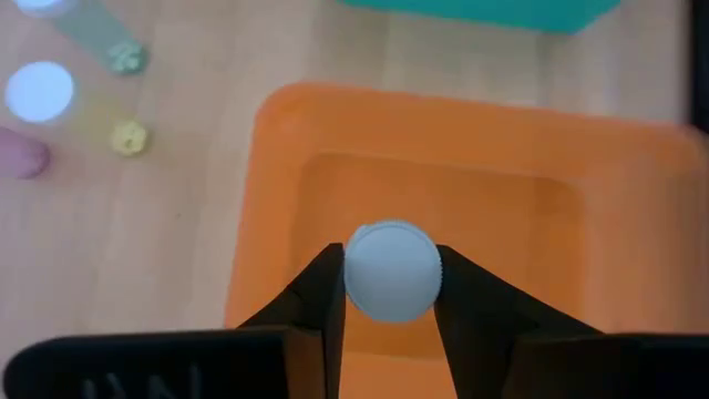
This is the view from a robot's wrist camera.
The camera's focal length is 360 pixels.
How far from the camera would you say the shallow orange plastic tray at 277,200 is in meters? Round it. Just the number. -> 0.21
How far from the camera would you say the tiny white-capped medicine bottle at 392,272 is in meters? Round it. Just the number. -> 0.09
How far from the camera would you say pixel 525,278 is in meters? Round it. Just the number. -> 0.20
